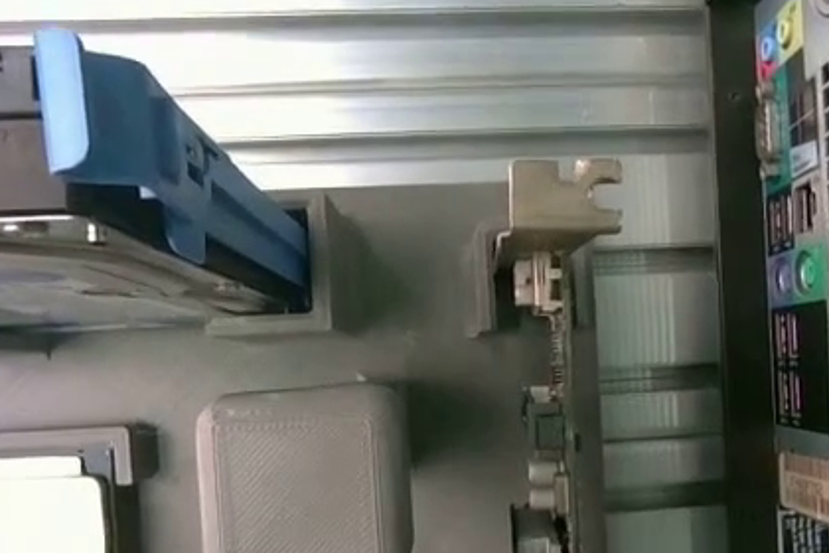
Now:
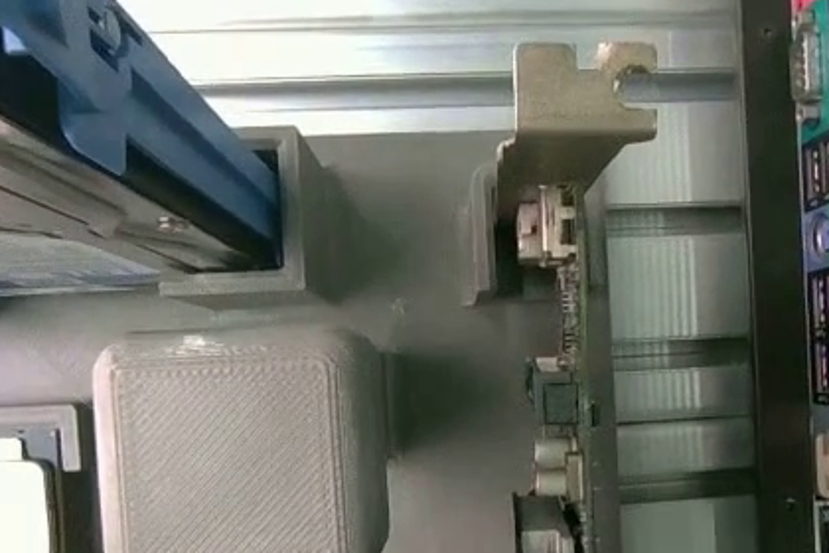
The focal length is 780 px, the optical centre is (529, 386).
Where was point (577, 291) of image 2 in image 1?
[564, 337]
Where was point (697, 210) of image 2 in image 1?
[675, 250]
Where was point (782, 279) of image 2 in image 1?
[747, 316]
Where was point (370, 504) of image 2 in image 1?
[401, 523]
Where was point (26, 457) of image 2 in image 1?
[85, 473]
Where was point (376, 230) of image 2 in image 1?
[389, 270]
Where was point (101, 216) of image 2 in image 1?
[176, 285]
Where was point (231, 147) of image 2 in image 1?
[273, 217]
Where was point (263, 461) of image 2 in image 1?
[323, 492]
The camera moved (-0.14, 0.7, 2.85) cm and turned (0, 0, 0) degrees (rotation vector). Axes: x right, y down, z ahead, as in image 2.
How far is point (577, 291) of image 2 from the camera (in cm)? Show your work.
In image 1: (564, 337)
Lens distortion: small
Without the rotation = (564, 337) rotated by (0, 0, 0) degrees = (564, 337)
Shift in y = 337 - 291 = 46 px
Pixels from centre = 337 - 386 = -49 px
Depth = (focal length × move down - pixels from centre × move ahead) / shift = (780 × 0.7 - (-49) × 2.85) / 46 = (546 - (-139.65)) / 46 = 685.65 / 46 = 14.9 cm
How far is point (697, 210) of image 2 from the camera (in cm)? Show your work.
In image 1: (675, 250)
Lens distortion: small
Without the rotation = (675, 250) rotated by (0, 0, 0) degrees = (675, 250)
Shift in y = 250 - 210 = 40 px
Pixels from centre = 250 - 386 = -136 px
Depth = (focal length × move down - pixels from centre × move ahead) / shift = (780 × 0.7 - (-136) × 2.85) / 40 = (546 - (-387.6)) / 40 = 933.6 / 40 = 23.3 cm
